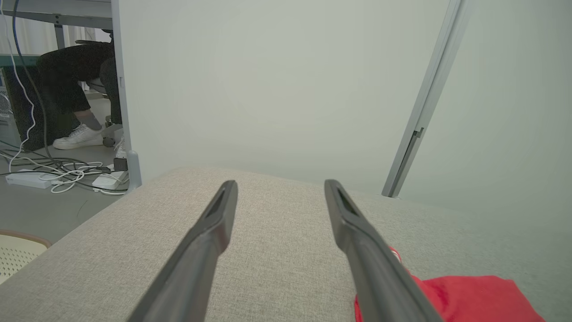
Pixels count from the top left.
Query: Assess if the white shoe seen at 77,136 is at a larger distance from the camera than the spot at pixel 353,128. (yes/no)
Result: yes
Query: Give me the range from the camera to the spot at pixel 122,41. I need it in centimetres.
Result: 69.4cm
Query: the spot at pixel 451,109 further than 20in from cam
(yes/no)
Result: yes
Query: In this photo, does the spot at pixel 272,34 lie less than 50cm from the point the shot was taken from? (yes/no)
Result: no
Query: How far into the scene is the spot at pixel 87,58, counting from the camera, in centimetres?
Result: 112.0cm
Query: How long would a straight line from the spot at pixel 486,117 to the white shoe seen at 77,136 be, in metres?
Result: 2.063m
